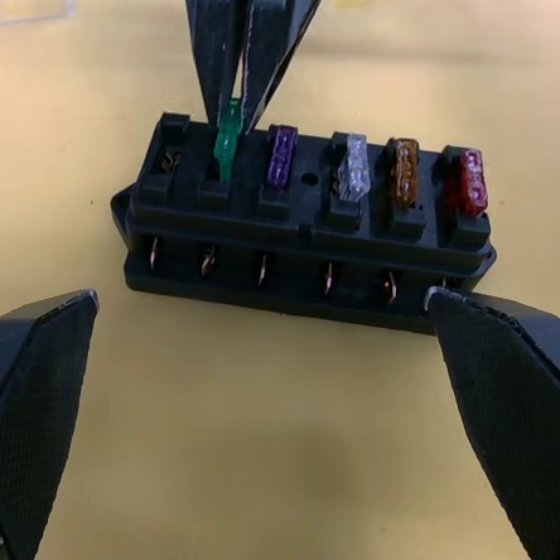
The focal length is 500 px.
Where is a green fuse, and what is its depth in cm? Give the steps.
Position in the image: (227, 144)
Edges: (219, 176), (236, 97)
Apparent size = √((236 - 219)² + (176 - 97)²) = 81 px
Actual size ≈ 2.0 cm
Depth = focal length × actual size / apparent size = 500 × 2.0 / 81 = 12.3 cm
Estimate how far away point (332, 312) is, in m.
0.135
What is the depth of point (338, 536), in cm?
10.3
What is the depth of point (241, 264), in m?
0.136
